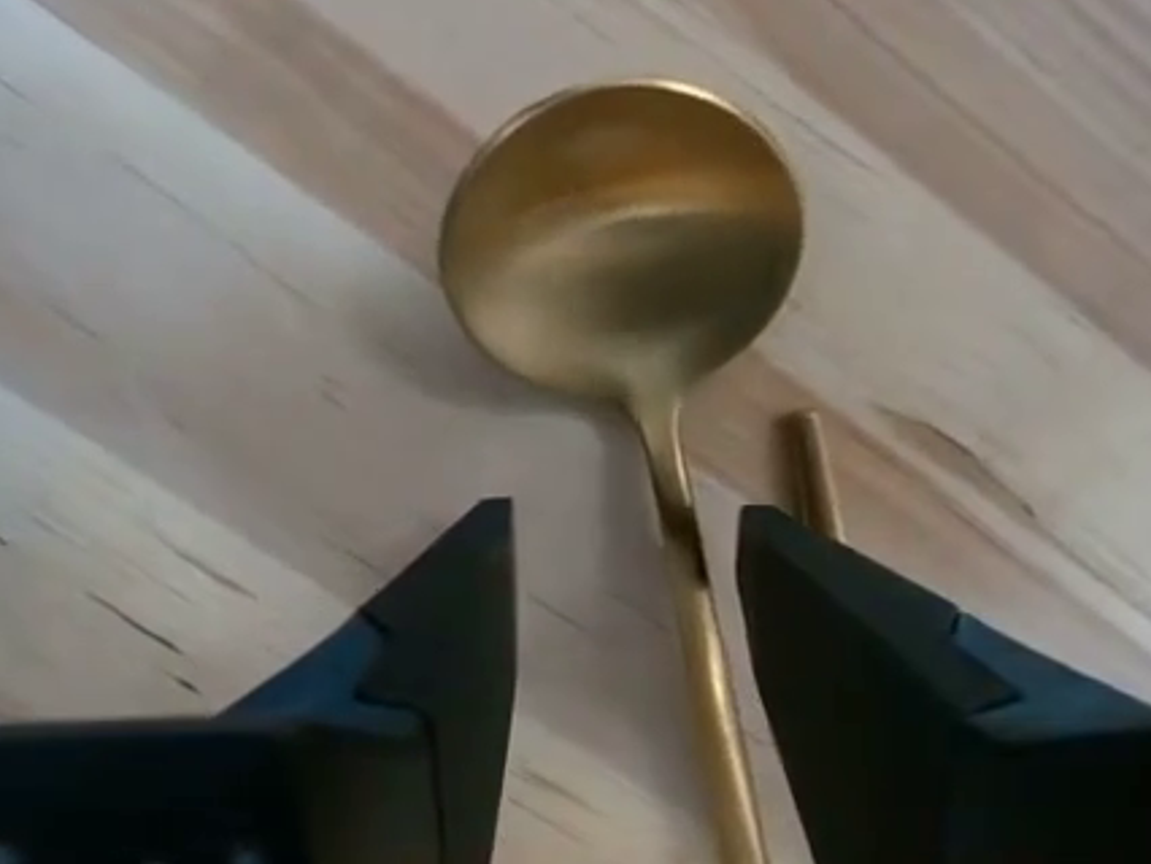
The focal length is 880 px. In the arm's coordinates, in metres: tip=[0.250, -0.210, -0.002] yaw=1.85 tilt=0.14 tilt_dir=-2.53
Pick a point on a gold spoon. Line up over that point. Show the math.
Gold spoon: at (620, 249)
Where the gripper would land: (650, 521)
Gap right in the picture ≈ -0.004 m
Gap up in the picture ≈ 0.036 m
Picture right, in the arm's axes = (cos(yaw), sin(yaw)) = (cos(1.85), sin(1.85)) = (-0.276, 0.961)
Picture up, in the arm's axes = (-sin(yaw), cos(yaw)) = (-0.961, -0.276)
Move = gap right × picture right + gap up × picture up = -0.004 × (-0.276, 0.961) + 0.036 × (-0.961, -0.276) = (-0.033, -0.014) m
New position = tip + move = (0.250, -0.210) + (-0.033, -0.014) = (0.217, -0.224) m
Length of the move = √((-0.033)² + (-0.014)²) = 0.036 m
Lined up before moving (within 0.02 m)? 0.036 ≥ 0.02, so no
